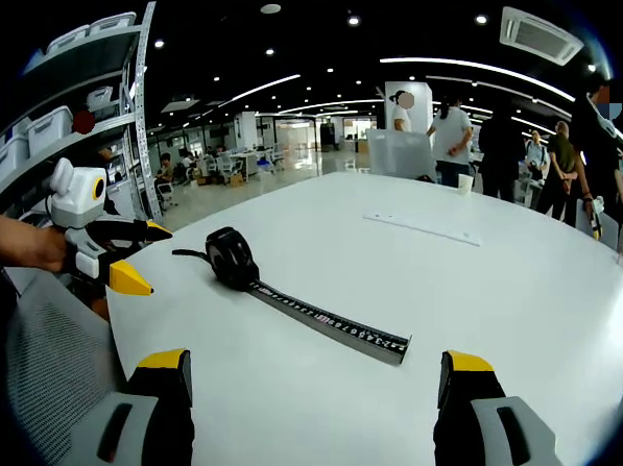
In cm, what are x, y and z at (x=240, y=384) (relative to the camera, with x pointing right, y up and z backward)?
(-7.1, -14.7, -17.2)

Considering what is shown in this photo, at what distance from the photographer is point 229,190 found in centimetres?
426.9

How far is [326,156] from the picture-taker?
16.060ft

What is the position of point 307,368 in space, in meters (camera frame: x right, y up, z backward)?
(-0.005, -0.134, -0.189)

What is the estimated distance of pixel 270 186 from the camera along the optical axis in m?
4.124

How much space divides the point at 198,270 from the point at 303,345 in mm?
253

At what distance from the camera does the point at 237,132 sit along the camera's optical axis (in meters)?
5.185

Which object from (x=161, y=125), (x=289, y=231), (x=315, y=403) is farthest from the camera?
(x=161, y=125)

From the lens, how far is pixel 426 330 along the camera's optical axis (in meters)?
0.214

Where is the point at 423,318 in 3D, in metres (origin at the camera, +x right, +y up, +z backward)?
(0.138, -0.104, -0.233)

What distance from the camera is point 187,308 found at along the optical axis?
275mm

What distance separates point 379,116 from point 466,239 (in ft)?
17.841

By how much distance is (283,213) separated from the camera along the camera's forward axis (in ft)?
1.971

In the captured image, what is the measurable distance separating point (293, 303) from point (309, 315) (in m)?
0.031

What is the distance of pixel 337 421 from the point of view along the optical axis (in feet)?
0.441

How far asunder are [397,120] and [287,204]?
7.625 feet

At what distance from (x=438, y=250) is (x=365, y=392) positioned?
308 millimetres

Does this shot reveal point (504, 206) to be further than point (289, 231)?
Yes

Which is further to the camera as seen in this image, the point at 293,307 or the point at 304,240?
the point at 304,240

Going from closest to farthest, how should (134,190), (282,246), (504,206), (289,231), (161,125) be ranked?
(282,246) → (289,231) → (504,206) → (134,190) → (161,125)

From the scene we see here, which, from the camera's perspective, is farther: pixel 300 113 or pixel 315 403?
pixel 300 113

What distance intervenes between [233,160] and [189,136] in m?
1.705

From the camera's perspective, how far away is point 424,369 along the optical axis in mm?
169
